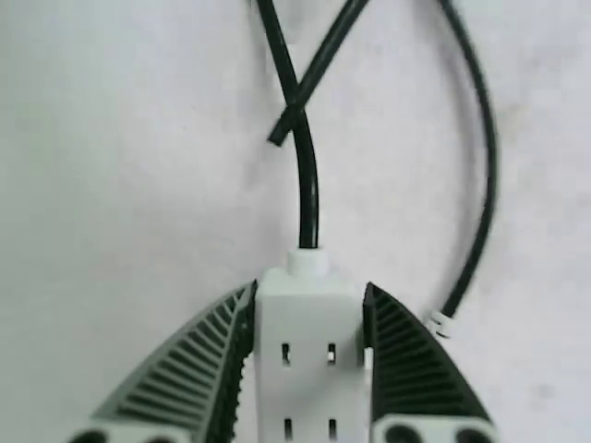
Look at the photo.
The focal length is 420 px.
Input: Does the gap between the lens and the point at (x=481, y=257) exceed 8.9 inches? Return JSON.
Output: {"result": false}
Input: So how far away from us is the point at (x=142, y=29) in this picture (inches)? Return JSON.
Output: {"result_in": 5}
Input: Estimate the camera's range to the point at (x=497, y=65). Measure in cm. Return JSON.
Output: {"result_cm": 12}
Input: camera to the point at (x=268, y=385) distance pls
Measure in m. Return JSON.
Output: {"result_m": 0.11}
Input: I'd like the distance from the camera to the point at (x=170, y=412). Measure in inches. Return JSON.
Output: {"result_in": 3}
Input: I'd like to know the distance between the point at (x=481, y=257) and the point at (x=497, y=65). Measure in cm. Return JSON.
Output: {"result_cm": 6}
